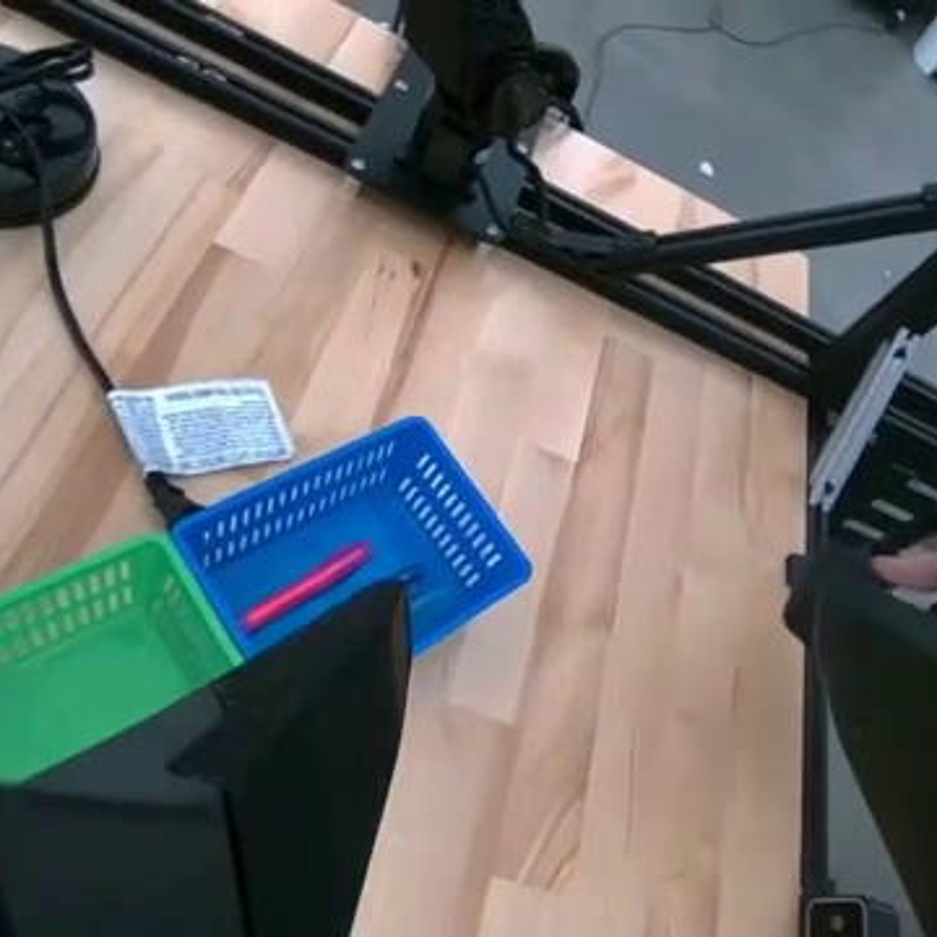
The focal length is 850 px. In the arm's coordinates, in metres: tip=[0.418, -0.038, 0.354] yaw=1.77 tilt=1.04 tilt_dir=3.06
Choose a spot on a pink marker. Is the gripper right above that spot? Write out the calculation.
Pink marker: pixel (305, 584)
Where the gripper would land: below the image
Gap right in the image: about 0.002 m
Gap up in the image: about 0.171 m
Image right, in the arm's axes = (cos(yaw), sin(yaw)) = (cos(1.77), sin(1.77)) = (-0.198, 0.980)
Image up, in the arm's axes = (-sin(yaw), cos(yaw)) = (-0.980, -0.198)
Move = gap right * image right + gap up * image up = 0.002 * (-0.198, 0.980) + 0.171 * (-0.980, -0.198) = (-0.168, -0.032) m
New position = tip + move = (0.418, -0.038) + (-0.168, -0.032) = (0.250, -0.070) m
Length of the move = sqrt((-0.168)^2 + (-0.032)^2) = 0.171 m
Lined up (within 0.02 m)? 0.171 >= 0.02, so no
